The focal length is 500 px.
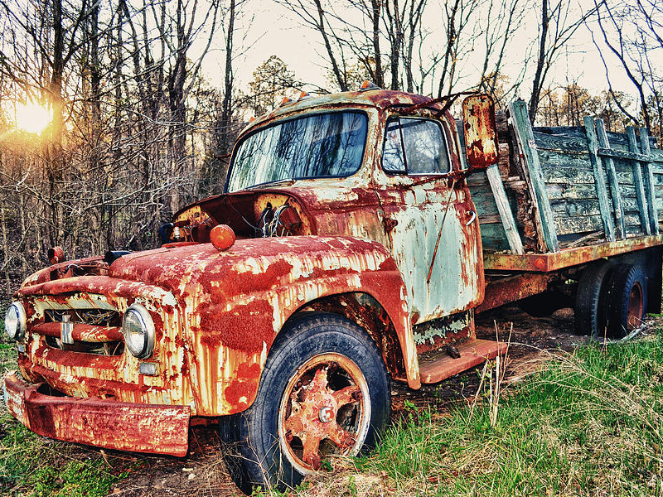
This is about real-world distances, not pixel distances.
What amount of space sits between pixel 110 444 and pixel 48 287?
95cm

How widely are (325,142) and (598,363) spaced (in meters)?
2.66

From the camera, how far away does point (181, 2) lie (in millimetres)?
9315

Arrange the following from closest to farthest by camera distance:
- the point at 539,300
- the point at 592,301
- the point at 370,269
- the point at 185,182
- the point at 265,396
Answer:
the point at 265,396 → the point at 370,269 → the point at 592,301 → the point at 539,300 → the point at 185,182

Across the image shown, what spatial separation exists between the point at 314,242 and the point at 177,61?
284 inches

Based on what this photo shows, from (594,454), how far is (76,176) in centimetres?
549

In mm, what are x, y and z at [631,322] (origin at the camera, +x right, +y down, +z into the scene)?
(3477, 858, 5727)

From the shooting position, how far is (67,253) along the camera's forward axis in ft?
18.8

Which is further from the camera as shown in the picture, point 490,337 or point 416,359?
point 490,337

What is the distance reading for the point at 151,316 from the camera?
2.14 m

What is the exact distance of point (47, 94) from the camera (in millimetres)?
5287

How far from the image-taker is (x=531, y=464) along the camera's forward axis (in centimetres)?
243

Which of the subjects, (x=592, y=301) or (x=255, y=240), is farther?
(x=592, y=301)

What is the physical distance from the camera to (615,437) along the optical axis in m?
2.60

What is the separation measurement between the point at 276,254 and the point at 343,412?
102 centimetres

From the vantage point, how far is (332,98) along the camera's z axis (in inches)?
142

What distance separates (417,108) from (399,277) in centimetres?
119

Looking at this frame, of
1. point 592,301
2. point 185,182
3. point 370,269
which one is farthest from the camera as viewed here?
point 185,182

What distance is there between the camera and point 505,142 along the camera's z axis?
418 centimetres

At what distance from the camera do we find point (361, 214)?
314cm

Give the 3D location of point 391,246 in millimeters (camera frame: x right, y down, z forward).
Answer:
(388, -13, 3237)

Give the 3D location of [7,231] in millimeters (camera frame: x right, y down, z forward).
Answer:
(-4911, -258, 7836)

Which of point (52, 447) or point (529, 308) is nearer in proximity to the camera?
point (52, 447)
